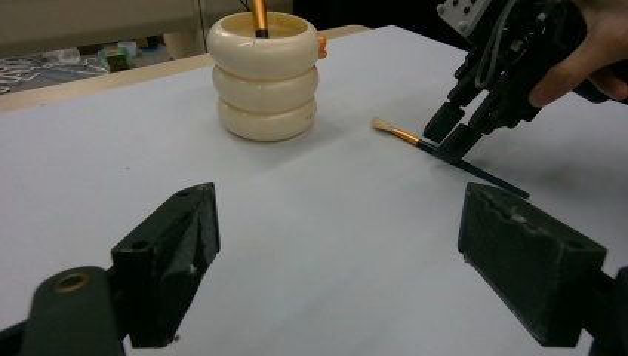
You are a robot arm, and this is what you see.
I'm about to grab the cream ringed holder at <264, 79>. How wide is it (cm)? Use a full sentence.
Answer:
From the image, the width of the cream ringed holder at <264, 79> is estimated at 9.7 centimeters.
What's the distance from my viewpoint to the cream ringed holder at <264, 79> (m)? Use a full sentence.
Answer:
The cream ringed holder at <264, 79> is at a depth of 0.274 meters.
